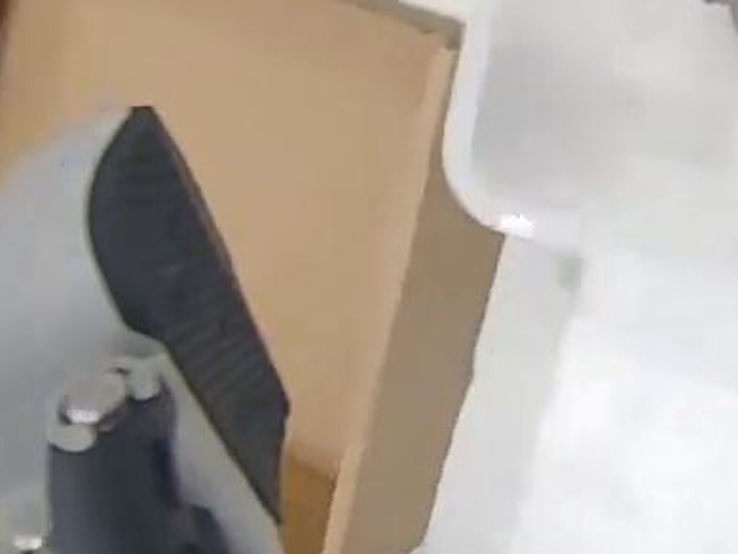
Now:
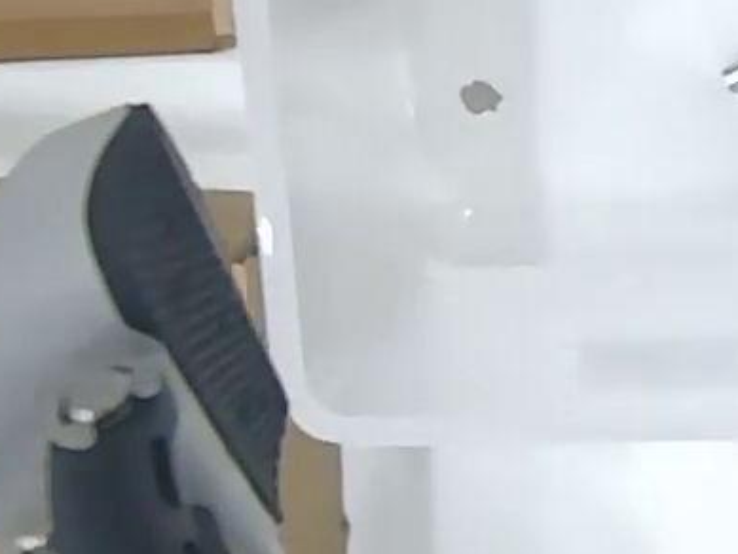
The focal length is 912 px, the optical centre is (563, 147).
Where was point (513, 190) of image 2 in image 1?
[724, 83]
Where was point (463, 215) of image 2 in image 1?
[669, 94]
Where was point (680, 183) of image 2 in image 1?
out of view
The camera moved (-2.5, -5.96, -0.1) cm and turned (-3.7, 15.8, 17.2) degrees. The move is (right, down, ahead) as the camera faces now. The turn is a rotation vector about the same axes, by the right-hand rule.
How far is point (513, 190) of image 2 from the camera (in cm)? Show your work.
In image 1: (724, 83)
Lens distortion: small
Without the rotation = (724, 83) rotated by (3.7, -15.8, -17.2) degrees = (439, 17)
Shift in y = 17 - 190 = -173 px
Pixels from centre = 17 - 147 = -130 px
Depth = (focal length * move down - pixels from centre * move ahead) / shift = (912 * (-5.96) - (-130) * (-0.1)) / (-173) = (-5435.52 - 13) / (-173) = -5448.52 / (-173) = 31.5 cm
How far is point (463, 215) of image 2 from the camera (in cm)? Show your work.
In image 1: (669, 94)
Lens distortion: small
Without the rotation = (669, 94) rotated by (3.7, -15.8, -17.2) degrees = (389, 43)
Shift in y = 43 - 215 = -172 px
Pixels from centre = 43 - 147 = -104 px
Depth = (focal length * move down - pixels from centre * move ahead) / shift = (912 * (-5.96) - (-104) * (-0.1)) / (-172) = (-5435.52 - 10.4) / (-172) = -5445.92 / (-172) = 31.7 cm
